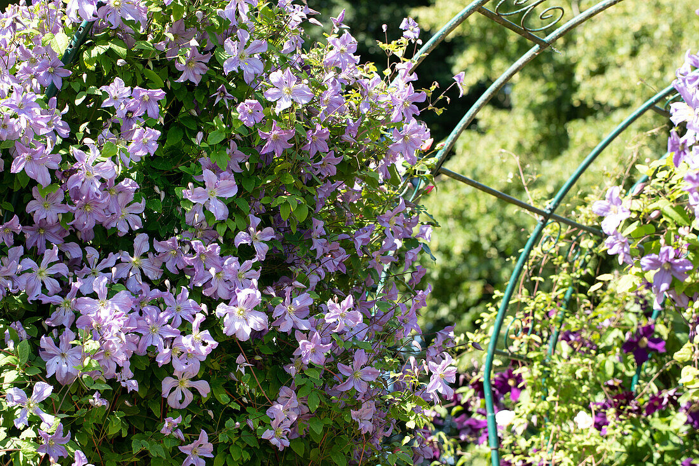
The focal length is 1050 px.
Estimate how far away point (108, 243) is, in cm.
192.2
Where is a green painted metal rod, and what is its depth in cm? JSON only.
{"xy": [517, 201], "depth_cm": 291.8}
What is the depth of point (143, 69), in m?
1.905
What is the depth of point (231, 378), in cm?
193.2
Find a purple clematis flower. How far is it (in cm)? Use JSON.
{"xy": [61, 356], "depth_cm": 175.4}
